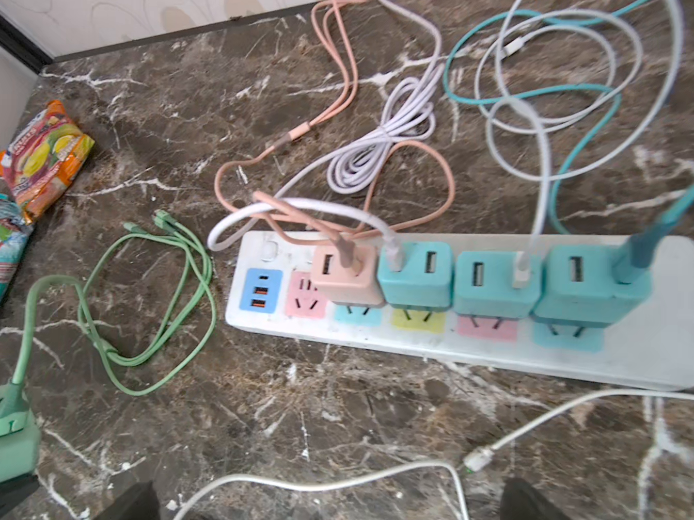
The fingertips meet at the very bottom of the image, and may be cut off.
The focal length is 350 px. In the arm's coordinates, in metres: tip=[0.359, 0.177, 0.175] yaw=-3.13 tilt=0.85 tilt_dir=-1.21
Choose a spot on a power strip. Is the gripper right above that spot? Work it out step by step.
Power strip: at (648, 352)
Where the gripper would land: (412, 451)
Offset right in the image ~ 0.132 m
Offset up in the image ~ 0.050 m
Image right, in the arm's axes = (cos(yaw), sin(yaw)) = (cos(-3.13), sin(-3.13)) = (-1.000, -0.012)
Image up, in the arm's axes = (-sin(yaw), cos(yaw)) = (0.012, -1.000)
Move = offset right * image right + offset up * image up = 0.132 * (-1.000, -0.012) + 0.050 * (0.012, -1.000) = (-0.131, -0.052) m
Target = tip + move = (0.359, 0.177) + (-0.131, -0.052) = (0.228, 0.125) m
Distance to move = sqrt((-0.131)**2 + (-0.052)**2) = 0.141 m
Lined up (within 0.02 m)? 0.141 >= 0.02, so no
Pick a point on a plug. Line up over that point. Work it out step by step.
Plug: at (349, 286)
Where the gripper would land: (412, 451)
Offset right in the image ~ -0.018 m
Offset up in the image ~ 0.090 m
Image right, in the arm's axes = (cos(yaw), sin(yaw)) = (cos(-3.13), sin(-3.13)) = (-1.000, -0.012)
Image up, in the arm's axes = (-sin(yaw), cos(yaw)) = (0.012, -1.000)
Move = offset right * image right + offset up * image up = -0.018 * (-1.000, -0.012) + 0.090 * (0.012, -1.000) = (0.019, -0.090) m
Target = tip + move = (0.359, 0.177) + (0.019, -0.090) = (0.378, 0.087) m
Distance to move = sqrt(0.019**2 + (-0.090)**2) = 0.092 m
Lined up to begin with (within 0.02 m)? 0.092 >= 0.02, so no
